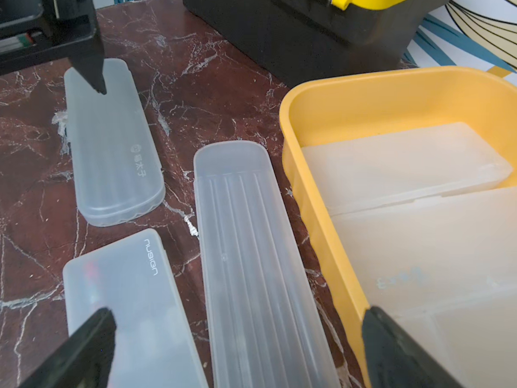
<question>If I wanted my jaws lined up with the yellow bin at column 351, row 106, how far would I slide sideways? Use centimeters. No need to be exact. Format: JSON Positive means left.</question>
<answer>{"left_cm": -11}</answer>
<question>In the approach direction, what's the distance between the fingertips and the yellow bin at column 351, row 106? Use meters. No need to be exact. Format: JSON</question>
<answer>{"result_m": 0.22}</answer>
